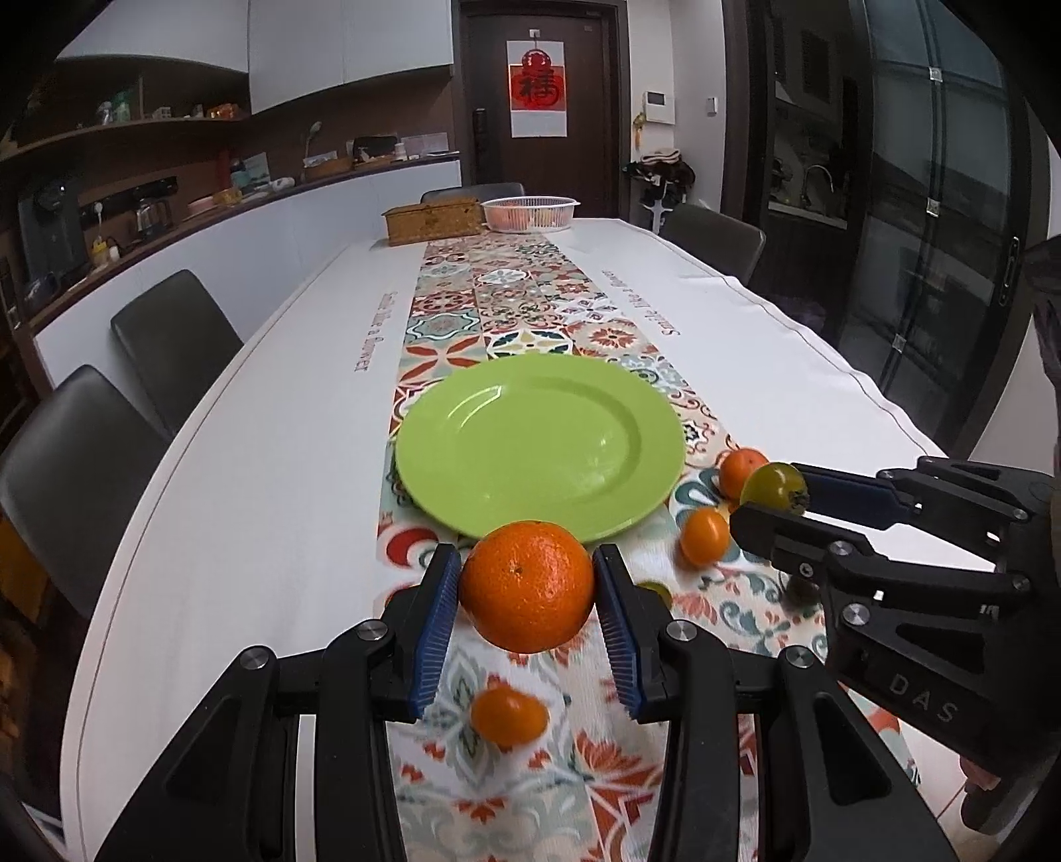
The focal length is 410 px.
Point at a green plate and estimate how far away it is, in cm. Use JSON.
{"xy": [569, 441], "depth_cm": 31.9}
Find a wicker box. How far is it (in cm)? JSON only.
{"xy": [458, 217], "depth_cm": 93.5}
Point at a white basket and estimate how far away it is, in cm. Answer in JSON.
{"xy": [528, 213], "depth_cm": 94.0}
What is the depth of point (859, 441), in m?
0.314
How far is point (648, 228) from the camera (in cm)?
200.5
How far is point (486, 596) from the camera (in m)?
0.100
